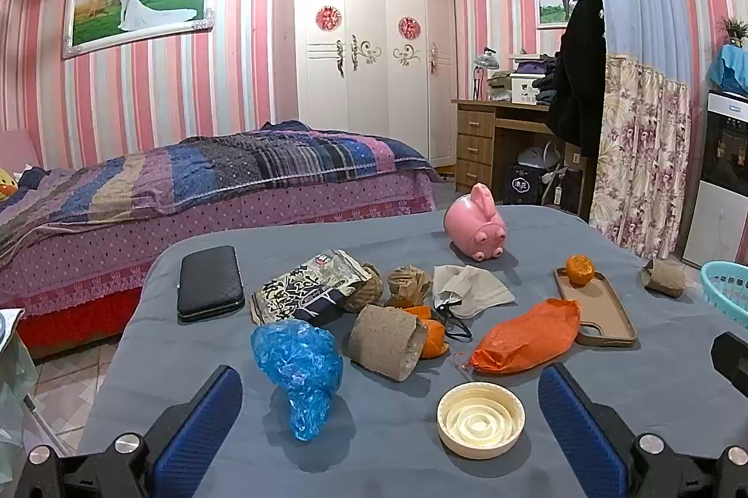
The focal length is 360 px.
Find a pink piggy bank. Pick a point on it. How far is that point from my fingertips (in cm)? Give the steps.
Where the fingertips would meet: pixel (387, 362), depth ≈ 13.1 cm
Pink piggy bank: pixel (475, 234), depth ≈ 45.6 cm
Ahead = object depth − fingertip depth = 45.6 − 13.1 = 32.5 cm
Right of the fingertips ≈ 11.3 cm
Down from the fingertips ≈ -7.7 cm
Straight-line distance = √(ahead² + right² + down²) = √(32.5² + 11.3² + (-7.7)²) = 35.3 cm
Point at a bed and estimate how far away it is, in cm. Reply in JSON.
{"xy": [182, 199], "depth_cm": 102.1}
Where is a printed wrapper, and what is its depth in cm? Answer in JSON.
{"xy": [309, 287], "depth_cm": 36.1}
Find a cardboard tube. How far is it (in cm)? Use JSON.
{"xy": [386, 343], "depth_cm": 28.6}
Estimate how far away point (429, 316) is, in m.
0.340
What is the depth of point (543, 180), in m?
2.224
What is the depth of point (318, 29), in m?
2.257
